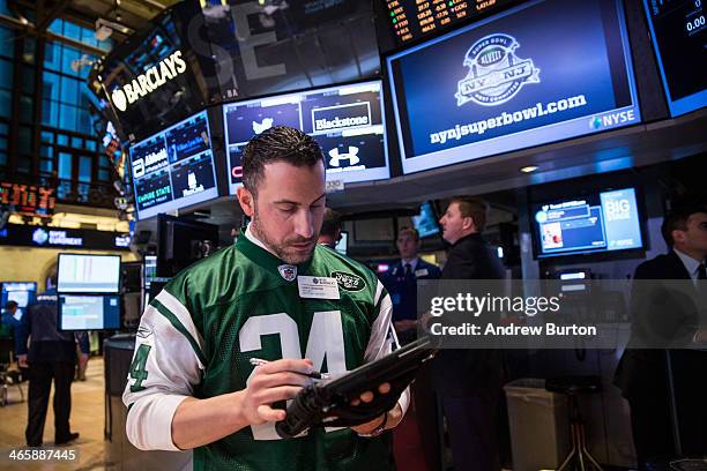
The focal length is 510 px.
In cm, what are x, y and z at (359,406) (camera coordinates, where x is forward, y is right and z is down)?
(84, 1, 28)

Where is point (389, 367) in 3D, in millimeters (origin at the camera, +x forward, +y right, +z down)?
(844, 60, 220)

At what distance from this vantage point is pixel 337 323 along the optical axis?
1.16m

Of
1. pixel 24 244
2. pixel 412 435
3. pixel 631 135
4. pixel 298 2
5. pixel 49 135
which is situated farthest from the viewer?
pixel 49 135

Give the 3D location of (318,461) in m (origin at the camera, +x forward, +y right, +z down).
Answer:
(1.08, -0.07, 0.48)

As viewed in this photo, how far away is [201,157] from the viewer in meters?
4.43

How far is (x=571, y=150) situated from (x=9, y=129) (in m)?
16.5

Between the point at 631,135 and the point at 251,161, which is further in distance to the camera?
the point at 631,135

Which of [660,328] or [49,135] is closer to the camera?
[660,328]

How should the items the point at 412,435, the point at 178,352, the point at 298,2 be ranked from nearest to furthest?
the point at 178,352 < the point at 412,435 < the point at 298,2

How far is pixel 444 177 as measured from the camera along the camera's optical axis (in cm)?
353

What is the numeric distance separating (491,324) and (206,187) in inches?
104

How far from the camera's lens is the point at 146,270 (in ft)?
12.7

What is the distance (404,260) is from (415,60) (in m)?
1.82

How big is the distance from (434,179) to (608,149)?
3.63 feet

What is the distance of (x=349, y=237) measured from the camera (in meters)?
6.54

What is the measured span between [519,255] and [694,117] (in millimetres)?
2417

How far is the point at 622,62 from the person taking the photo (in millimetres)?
2699

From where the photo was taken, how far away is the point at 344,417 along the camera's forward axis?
0.84 metres

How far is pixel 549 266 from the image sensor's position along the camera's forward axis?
14.0 ft

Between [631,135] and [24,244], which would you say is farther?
[24,244]

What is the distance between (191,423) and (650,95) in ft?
9.00

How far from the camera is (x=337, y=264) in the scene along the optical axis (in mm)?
1285
